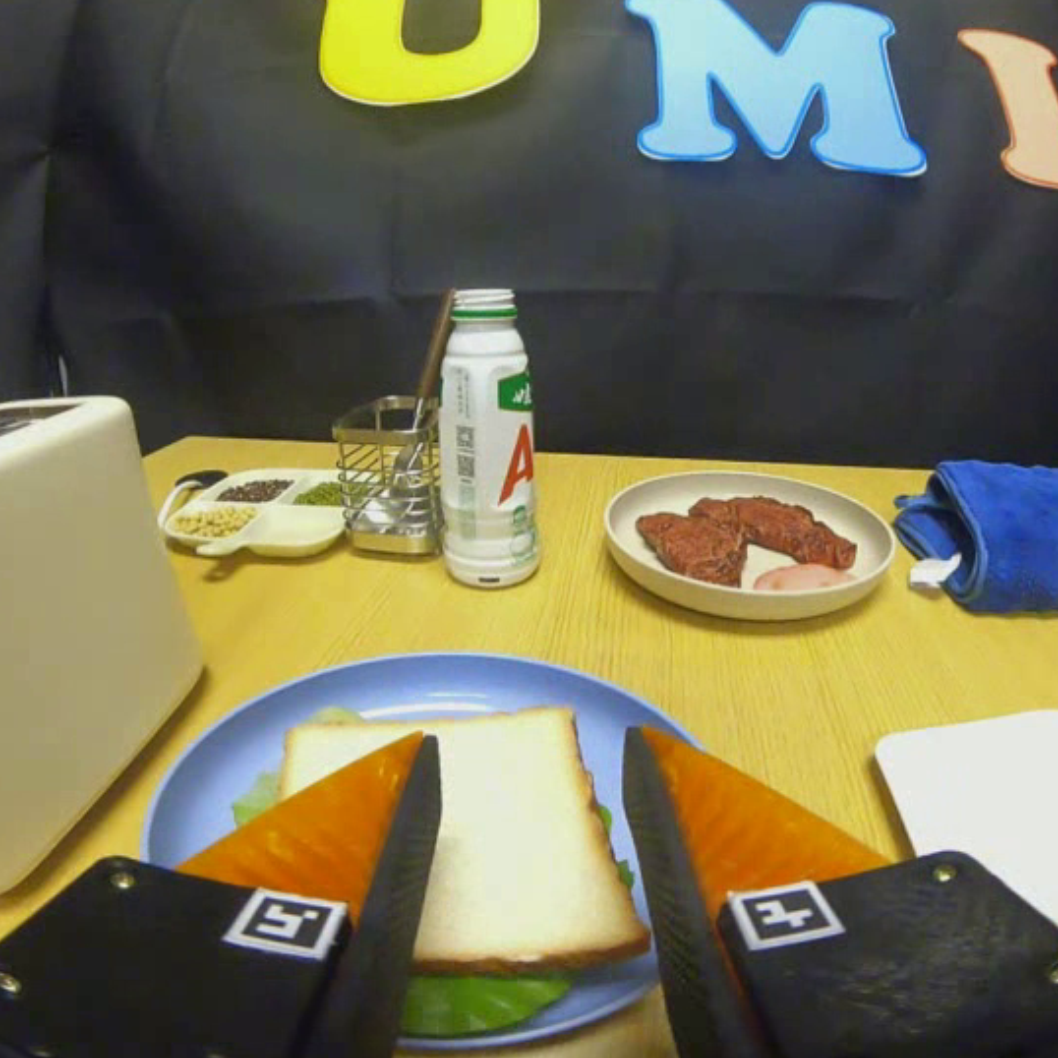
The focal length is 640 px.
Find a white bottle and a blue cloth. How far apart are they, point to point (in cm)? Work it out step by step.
White bottle: at (486, 384), depth: about 36.6 cm
Blue cloth: at (1045, 531), depth: about 35.3 cm
Gap across the image: about 40.5 cm
Depth gap = 36.6 - 35.3 = 1.3 cm
Distance = sqrt(gap across the image^2 + depth gap^2) = sqrt(40.5^2 + 1.3^2) = 40.5 cm
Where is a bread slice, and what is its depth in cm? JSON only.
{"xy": [529, 915], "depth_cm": 11.2}
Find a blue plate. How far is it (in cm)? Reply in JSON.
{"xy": [433, 683], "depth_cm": 29.6}
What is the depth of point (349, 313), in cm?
68.9
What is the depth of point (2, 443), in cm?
16.7
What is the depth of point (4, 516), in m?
0.162
